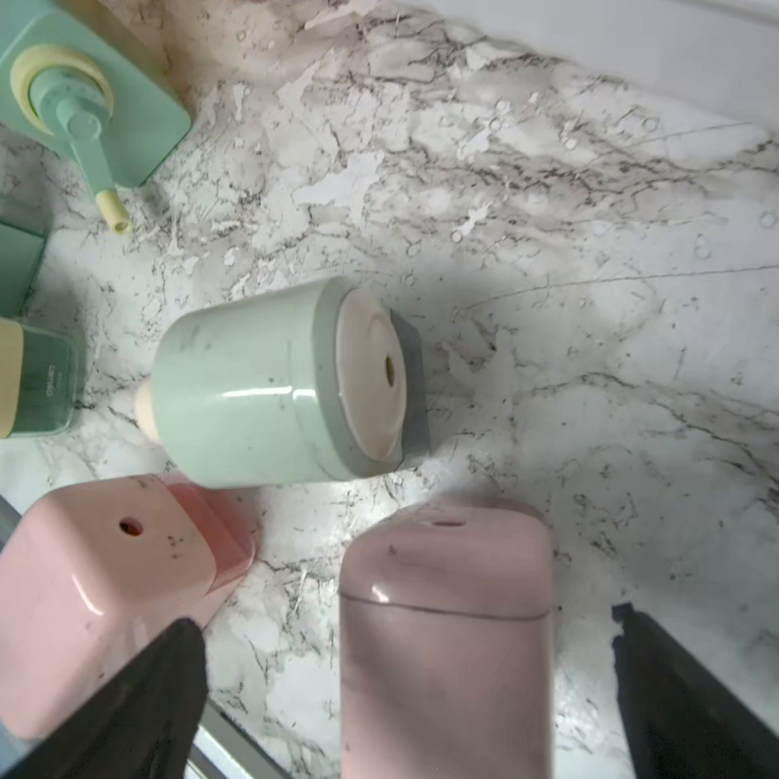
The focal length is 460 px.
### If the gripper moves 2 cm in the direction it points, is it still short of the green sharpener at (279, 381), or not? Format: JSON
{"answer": true}

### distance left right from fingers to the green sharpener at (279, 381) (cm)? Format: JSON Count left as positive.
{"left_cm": 3.5}

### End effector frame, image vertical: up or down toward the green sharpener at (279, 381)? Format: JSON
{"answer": "up"}

